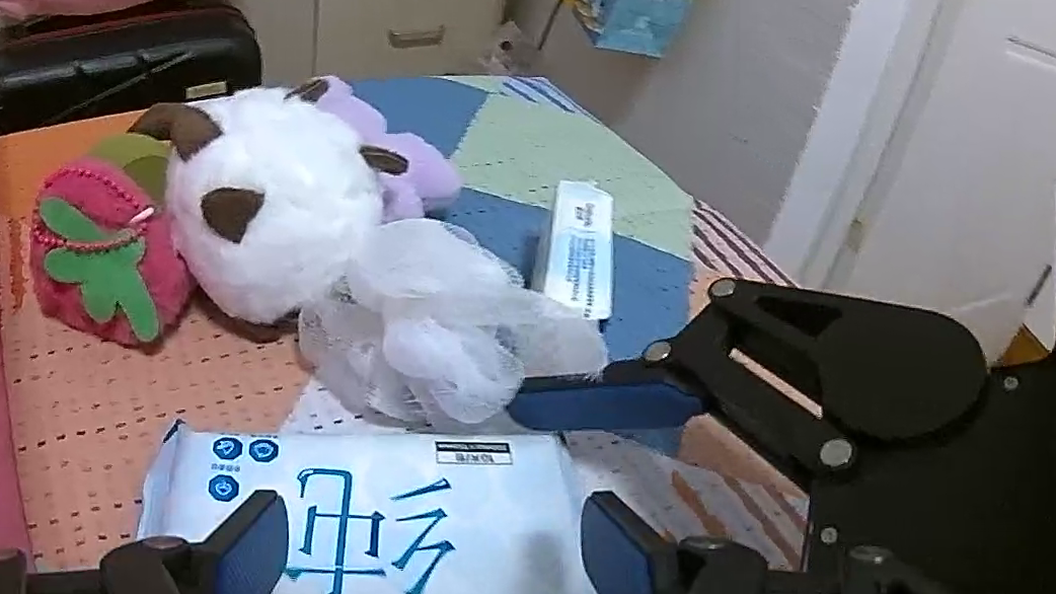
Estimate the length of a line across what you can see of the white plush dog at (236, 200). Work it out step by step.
Physical span ≈ 6.7 cm
Edge pixels: (184, 258), (319, 111)
Span in the image = √((319 - 184)² + (258 - 111)²) = 200 px
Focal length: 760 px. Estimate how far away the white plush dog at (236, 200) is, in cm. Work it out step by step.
Depth = focal length · physical span / span in the image = 760 · 6.7 / 200 = 25.5 cm
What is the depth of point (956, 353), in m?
0.143
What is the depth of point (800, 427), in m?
0.155
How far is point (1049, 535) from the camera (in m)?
0.105
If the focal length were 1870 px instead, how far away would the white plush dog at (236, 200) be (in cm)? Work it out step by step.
Depth = focal length · physical span / span in the image = 1870 · 6.7 / 200 = 62.6 cm
